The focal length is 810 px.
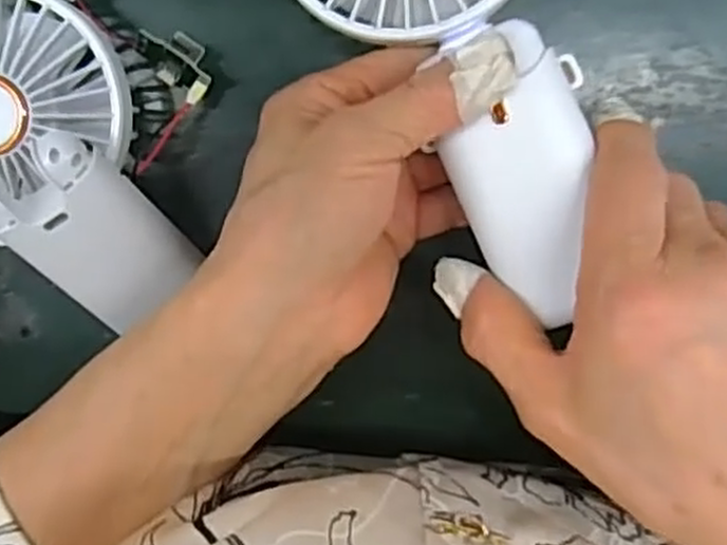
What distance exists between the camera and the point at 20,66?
250 mm

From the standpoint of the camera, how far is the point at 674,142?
304mm

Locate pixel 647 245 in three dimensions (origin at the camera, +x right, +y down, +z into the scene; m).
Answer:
(0.072, -0.008, 0.225)

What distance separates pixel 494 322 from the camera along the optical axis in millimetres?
251

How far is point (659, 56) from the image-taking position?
295 mm

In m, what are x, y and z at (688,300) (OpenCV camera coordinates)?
(0.078, 0.006, 0.215)

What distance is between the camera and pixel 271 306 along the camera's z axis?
0.758 feet

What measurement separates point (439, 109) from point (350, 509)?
114 mm

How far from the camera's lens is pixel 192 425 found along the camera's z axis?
24.4 cm

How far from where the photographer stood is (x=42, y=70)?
0.254 meters

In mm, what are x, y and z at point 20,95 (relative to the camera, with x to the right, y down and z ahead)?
(-112, -58, 246)

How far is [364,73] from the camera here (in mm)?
263

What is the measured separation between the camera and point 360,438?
315 millimetres
